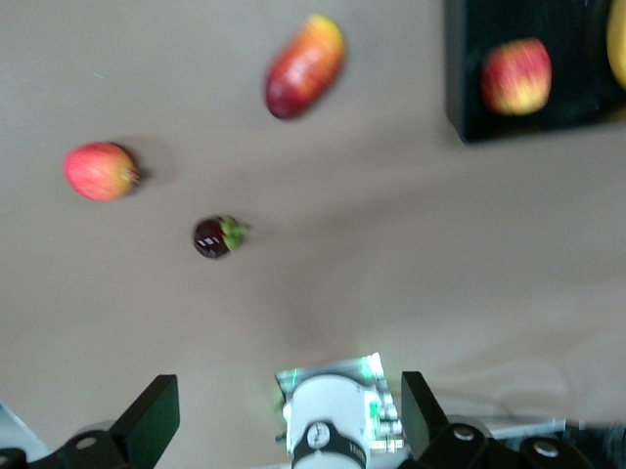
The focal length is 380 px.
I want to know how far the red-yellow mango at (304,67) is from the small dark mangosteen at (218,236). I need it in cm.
The 3D distance between the red-yellow mango at (304,67) and the small dark mangosteen at (218,236) comes to 24.4 cm.
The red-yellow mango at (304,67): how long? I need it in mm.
The span of the red-yellow mango at (304,67) along its longest direction is 116 mm.
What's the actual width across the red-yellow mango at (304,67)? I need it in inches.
The breadth of the red-yellow mango at (304,67) is about 2.6 in.
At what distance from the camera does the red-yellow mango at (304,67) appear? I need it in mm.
The z-distance from the camera to the red-yellow mango at (304,67) is 413 mm.
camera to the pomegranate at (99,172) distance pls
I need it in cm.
Relative to the camera, the pomegranate at (99,172) sits at a depth of 47.1 cm.
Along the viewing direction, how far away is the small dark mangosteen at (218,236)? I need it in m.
The camera is separated from the small dark mangosteen at (218,236) by 0.518 m.
